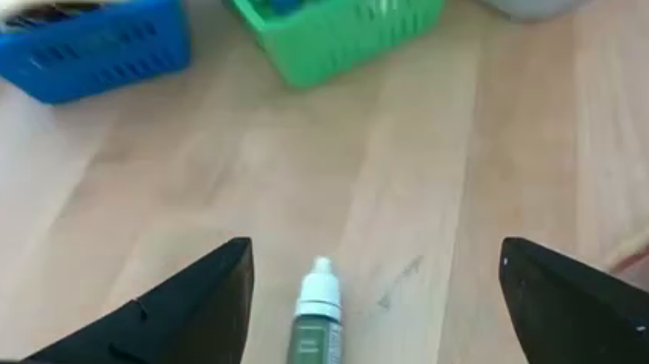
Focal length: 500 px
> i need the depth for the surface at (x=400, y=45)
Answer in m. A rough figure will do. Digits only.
0.27
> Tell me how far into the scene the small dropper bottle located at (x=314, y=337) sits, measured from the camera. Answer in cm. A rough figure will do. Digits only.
18
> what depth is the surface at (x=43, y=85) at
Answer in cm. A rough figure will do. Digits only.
27
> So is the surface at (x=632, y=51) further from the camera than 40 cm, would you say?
No
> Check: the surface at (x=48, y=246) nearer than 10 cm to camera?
No
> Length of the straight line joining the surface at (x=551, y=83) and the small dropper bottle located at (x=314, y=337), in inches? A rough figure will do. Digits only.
7
